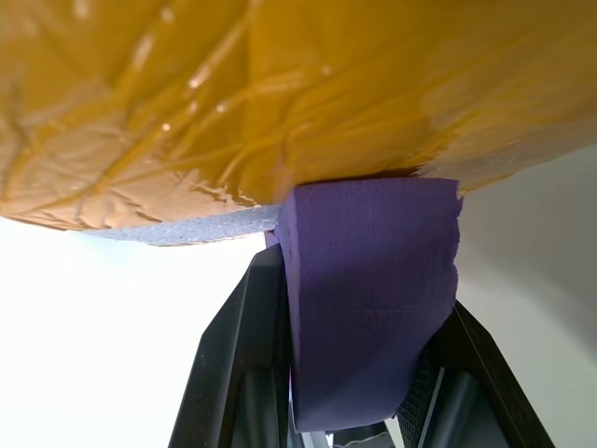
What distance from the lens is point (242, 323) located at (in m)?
0.06

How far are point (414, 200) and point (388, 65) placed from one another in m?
0.03

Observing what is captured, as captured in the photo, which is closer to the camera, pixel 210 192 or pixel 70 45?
pixel 70 45

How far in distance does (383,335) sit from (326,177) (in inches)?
1.15

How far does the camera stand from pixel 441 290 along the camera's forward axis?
2.50 inches

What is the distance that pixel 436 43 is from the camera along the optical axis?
0.04m

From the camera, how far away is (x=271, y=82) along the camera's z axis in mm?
39

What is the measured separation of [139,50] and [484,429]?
0.07m

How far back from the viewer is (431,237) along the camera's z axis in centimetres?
6.1

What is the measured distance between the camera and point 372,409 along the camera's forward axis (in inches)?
2.78

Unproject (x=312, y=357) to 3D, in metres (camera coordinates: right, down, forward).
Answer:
(0.002, 0.023, 0.064)

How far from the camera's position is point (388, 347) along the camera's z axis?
2.57 inches

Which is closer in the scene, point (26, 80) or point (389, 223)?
point (26, 80)

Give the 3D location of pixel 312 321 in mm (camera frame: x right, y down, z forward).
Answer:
(2, 16, 62)

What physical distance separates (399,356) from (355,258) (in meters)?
0.02

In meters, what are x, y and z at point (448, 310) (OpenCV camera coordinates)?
(0.026, 0.015, 0.065)

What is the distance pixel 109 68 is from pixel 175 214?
0.04 m

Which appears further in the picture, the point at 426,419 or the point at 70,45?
the point at 426,419

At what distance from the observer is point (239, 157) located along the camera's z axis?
0.178ft

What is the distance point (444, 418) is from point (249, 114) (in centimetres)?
6.0

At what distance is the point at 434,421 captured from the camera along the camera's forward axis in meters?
0.07
